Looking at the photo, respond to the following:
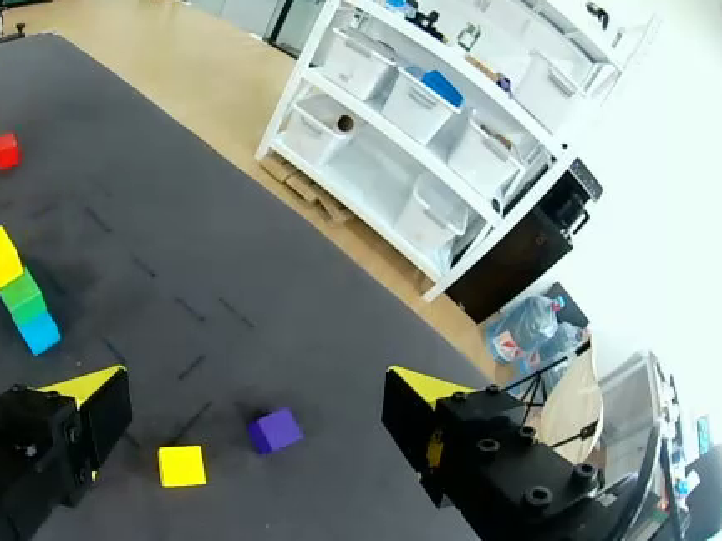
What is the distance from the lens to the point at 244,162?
158.2 centimetres

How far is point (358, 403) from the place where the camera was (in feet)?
1.159

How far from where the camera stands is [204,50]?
2.082m

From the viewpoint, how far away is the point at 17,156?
24.6 centimetres

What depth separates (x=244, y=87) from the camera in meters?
2.014

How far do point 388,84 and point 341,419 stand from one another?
1448mm

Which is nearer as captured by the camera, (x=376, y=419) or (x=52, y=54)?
(x=376, y=419)

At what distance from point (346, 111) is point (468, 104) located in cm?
60.9

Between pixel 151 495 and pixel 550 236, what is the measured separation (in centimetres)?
161.7

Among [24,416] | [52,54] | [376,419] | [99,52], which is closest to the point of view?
[24,416]

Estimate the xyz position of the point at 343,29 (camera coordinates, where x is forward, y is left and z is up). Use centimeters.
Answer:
(124.0, 1.3, 100.5)

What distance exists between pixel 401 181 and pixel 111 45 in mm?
2106

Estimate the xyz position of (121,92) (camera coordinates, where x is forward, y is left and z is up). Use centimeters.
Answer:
(42.0, 37.1, 29.3)

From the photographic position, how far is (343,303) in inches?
16.63

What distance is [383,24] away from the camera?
56.93 inches

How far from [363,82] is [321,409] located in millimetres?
1321

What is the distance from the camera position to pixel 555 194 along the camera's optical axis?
4.758 feet

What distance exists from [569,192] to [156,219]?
166.4 cm

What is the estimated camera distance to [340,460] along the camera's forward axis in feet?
1.000

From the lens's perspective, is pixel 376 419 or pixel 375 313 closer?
pixel 376 419

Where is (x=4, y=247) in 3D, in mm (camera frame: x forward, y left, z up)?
(147, 237, 11)

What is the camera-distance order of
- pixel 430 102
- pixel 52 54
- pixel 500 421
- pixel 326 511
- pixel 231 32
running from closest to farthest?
pixel 500 421
pixel 326 511
pixel 52 54
pixel 430 102
pixel 231 32
